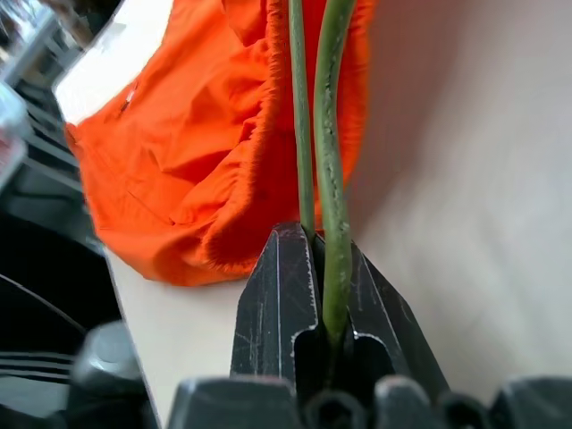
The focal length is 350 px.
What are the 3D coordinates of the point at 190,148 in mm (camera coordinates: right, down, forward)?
(-54, -38, 209)

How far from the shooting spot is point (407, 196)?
0.144 m

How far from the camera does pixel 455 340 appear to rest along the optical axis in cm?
11.5

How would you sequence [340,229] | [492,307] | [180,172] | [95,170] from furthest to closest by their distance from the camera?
[95,170]
[180,172]
[492,307]
[340,229]

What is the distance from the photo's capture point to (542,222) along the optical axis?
0.117 m

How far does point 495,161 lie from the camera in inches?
5.24

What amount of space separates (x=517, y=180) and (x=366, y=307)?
10.0 centimetres

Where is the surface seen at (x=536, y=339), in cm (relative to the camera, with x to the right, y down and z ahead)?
(7.7, 3.8, 10.5)

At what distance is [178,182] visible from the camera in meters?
0.216

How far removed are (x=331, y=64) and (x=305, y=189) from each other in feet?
0.100

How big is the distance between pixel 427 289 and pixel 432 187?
0.041 m

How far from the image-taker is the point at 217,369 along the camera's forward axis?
0.167 metres

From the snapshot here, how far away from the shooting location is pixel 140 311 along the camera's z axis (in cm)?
21.6

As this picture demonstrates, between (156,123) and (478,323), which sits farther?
(156,123)

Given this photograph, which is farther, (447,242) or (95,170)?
(95,170)

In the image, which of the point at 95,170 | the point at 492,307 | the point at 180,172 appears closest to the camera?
the point at 492,307

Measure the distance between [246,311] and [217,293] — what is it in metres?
0.123

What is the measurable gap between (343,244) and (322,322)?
14 millimetres

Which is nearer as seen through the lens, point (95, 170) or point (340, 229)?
point (340, 229)

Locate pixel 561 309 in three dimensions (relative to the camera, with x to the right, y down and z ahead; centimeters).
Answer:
(8.4, 2.9, 10.5)

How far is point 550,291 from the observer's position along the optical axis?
10.8 centimetres

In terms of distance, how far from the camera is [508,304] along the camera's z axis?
113mm
